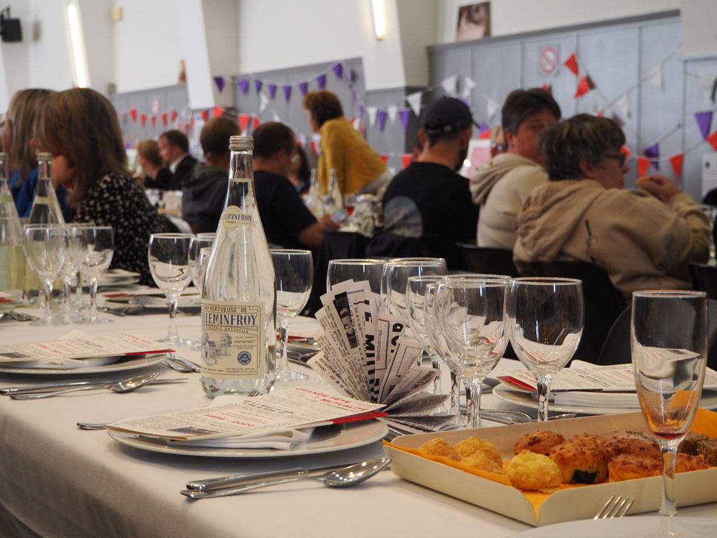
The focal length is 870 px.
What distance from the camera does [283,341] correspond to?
4.45ft

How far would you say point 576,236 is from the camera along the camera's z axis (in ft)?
8.96

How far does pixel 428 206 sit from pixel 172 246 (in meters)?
2.09

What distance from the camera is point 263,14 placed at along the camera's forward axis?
9677 millimetres

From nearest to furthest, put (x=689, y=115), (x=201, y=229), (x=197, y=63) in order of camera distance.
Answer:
(x=201, y=229), (x=689, y=115), (x=197, y=63)

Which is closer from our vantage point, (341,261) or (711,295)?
(341,261)

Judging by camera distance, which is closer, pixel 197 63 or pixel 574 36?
pixel 574 36

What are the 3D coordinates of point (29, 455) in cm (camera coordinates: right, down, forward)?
(-38, 21, 99)

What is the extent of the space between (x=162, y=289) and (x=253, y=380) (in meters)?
0.57

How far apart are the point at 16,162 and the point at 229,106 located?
6.90 m

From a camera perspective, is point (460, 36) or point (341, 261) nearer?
point (341, 261)

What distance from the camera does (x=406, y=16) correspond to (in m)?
7.49

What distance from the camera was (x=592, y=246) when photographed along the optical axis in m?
2.69

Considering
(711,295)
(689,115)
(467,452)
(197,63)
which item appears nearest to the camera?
(467,452)

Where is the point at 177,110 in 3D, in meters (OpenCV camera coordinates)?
(-2.33, -2.04, 11.27)

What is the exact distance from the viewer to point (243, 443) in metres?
0.85

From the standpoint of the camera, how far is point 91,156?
3059mm

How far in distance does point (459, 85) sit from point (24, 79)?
30.6ft

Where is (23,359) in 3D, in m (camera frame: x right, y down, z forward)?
(-0.49, 0.13, 1.27)

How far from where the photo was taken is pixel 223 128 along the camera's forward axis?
4.97 meters

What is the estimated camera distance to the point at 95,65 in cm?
1259

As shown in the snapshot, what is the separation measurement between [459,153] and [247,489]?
310 centimetres

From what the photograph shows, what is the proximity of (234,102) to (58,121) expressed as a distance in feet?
24.2
